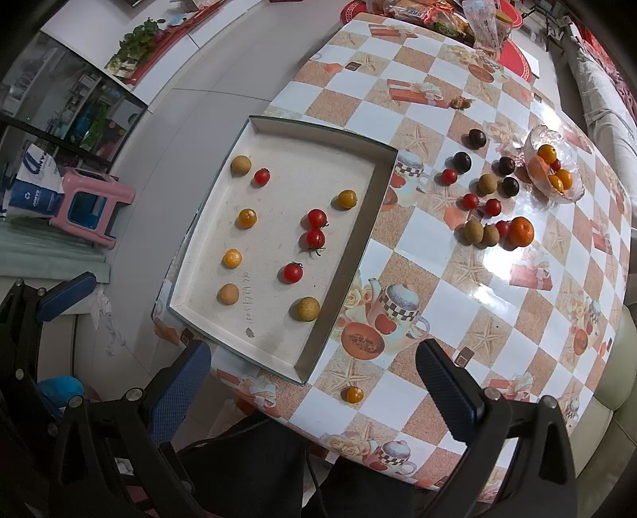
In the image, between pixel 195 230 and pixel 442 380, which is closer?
pixel 442 380

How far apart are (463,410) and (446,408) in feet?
0.040

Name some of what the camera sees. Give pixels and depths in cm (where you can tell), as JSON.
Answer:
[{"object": "white shallow tray", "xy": [346, 254], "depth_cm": 28.2}, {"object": "mandarin", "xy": [521, 231], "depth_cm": 21.7}, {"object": "pink stool", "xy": [94, 203]}, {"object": "checked tablecloth", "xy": [457, 279], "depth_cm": 25.9}]

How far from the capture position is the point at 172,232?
0.997m

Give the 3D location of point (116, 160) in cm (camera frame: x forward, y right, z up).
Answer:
(108.2, -127.6, 72.4)

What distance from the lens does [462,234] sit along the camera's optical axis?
0.260m

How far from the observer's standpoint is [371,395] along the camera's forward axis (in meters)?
0.267

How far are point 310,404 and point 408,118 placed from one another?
1.346 ft

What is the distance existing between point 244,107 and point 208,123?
0.209m

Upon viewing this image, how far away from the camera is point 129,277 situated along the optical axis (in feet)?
3.421

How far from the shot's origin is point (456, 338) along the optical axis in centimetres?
25.4

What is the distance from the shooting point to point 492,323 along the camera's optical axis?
0.244 metres

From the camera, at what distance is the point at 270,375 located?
0.941 feet

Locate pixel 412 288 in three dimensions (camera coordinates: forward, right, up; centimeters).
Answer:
(26.9, 11.7, -1.9)

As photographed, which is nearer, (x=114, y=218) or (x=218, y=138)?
(x=218, y=138)

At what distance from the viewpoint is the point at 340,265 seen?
282 millimetres

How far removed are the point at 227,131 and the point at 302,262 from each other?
1029mm

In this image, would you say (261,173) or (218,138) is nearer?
(261,173)
